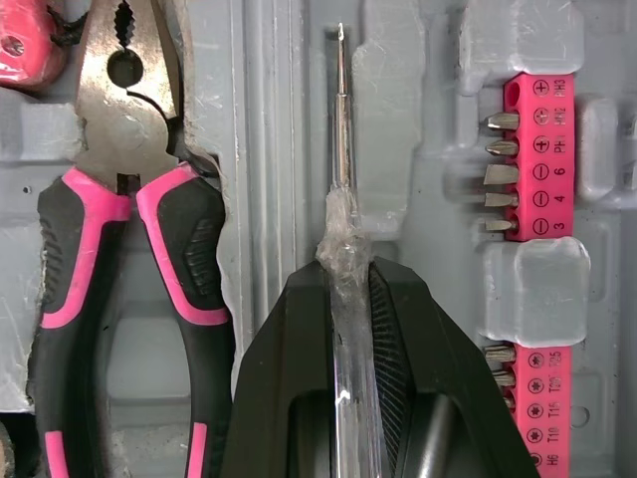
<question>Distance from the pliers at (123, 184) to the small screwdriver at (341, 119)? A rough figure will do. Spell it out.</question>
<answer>Sixty-four millimetres.</answer>
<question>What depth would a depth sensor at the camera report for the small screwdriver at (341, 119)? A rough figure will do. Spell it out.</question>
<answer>One hundred nine millimetres.</answer>
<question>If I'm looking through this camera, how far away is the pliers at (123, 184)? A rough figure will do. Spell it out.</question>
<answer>One hundred eight millimetres.</answer>
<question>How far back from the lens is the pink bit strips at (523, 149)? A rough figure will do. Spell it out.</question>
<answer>One hundred eight millimetres.</answer>
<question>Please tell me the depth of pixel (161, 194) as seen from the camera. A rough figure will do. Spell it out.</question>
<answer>One hundred three millimetres.</answer>
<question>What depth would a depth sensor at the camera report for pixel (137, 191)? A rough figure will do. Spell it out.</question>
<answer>One hundred ten millimetres.</answer>
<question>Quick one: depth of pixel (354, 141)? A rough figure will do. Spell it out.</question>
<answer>One hundred nine millimetres.</answer>
